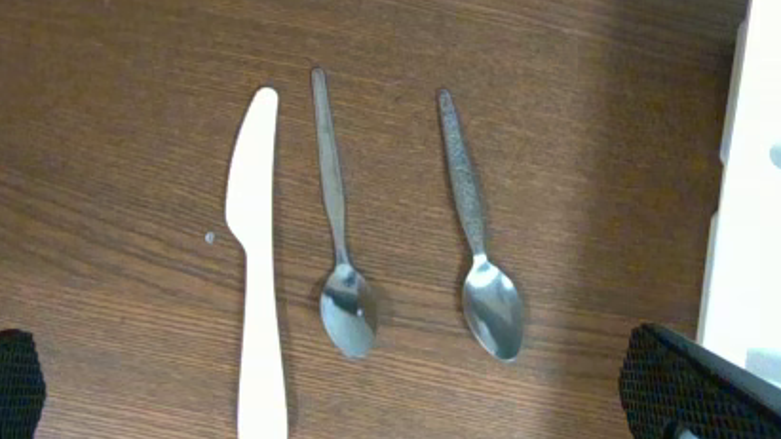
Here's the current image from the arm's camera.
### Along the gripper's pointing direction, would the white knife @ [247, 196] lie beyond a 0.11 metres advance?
yes

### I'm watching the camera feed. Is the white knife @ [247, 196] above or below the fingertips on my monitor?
above

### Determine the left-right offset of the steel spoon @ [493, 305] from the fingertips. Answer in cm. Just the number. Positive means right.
7.6

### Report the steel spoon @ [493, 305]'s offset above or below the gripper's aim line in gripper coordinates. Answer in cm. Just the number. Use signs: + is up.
-12.8

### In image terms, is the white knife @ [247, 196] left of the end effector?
yes

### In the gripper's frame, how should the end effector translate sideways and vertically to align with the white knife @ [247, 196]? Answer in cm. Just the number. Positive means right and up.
[-4.3, -8.5]

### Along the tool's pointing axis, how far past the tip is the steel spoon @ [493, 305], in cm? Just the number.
16.3

